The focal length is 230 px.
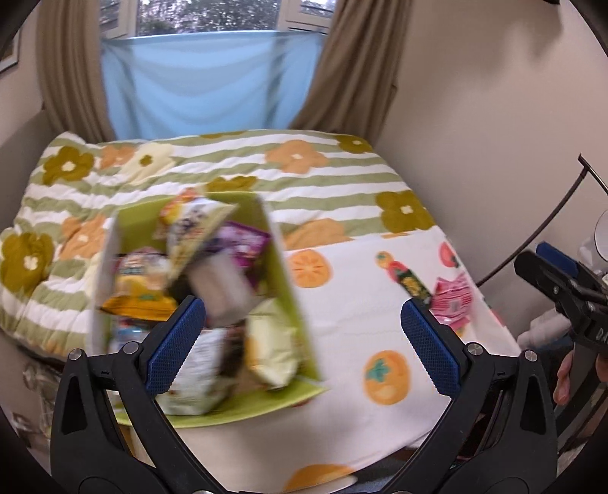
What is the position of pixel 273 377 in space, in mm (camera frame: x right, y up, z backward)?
(-31, -148, -207)

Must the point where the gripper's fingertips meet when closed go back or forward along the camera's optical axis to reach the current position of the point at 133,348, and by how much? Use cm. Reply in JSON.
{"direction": "back", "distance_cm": 6.9}

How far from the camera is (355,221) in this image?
814mm

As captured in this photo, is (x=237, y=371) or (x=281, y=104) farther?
(x=281, y=104)

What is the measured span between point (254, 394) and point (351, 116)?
1514 mm

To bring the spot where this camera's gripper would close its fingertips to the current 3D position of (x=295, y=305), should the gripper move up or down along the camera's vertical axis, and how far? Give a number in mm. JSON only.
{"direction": "down", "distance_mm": 46}

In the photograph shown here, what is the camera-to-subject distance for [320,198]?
866 mm

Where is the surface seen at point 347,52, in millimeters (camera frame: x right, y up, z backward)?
(237, 964, -961)

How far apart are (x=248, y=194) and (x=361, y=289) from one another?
25.8cm

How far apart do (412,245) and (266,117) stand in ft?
4.138

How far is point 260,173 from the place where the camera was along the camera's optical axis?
91.1 cm

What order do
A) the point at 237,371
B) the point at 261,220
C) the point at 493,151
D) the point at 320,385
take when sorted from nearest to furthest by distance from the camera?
the point at 320,385
the point at 237,371
the point at 261,220
the point at 493,151

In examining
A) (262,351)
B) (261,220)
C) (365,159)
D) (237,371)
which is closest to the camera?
(262,351)

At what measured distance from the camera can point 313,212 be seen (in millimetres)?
806

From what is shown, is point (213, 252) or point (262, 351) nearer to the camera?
point (262, 351)

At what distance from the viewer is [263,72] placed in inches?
44.75

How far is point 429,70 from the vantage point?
0.859m

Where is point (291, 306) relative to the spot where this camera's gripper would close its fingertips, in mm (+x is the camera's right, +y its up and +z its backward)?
(-14, -51, -132)

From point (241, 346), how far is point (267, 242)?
14.6cm

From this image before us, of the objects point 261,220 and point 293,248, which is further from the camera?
point 293,248

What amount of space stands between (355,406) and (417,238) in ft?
1.361

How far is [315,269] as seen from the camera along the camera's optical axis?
42.7cm

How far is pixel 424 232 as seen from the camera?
21.57 inches

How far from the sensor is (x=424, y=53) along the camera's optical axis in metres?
0.838

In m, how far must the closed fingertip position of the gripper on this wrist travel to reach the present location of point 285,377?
0.143

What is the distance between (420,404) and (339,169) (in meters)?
0.951

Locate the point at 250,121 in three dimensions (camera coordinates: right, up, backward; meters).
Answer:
(-0.337, 0.719, -1.357)
